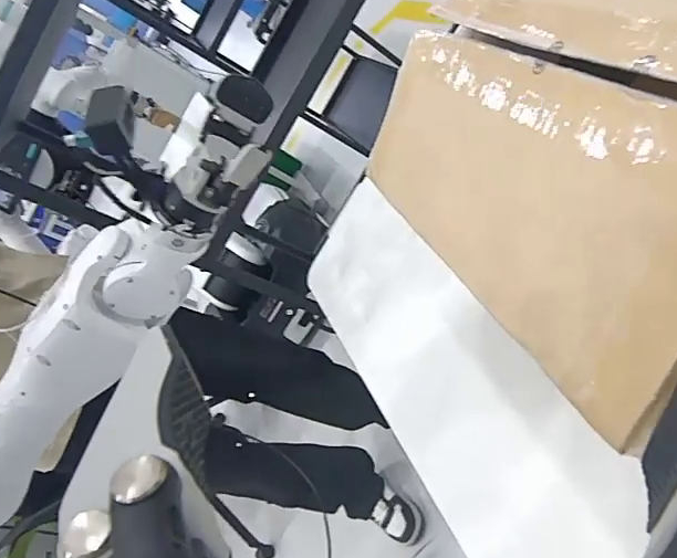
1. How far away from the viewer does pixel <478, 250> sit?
about 278 mm
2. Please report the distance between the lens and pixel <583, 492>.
about 350 mm
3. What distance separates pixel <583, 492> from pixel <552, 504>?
about 28 mm
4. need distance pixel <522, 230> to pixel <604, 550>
about 234 mm
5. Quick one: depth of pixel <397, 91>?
about 403 mm
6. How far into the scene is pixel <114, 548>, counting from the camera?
about 82 mm
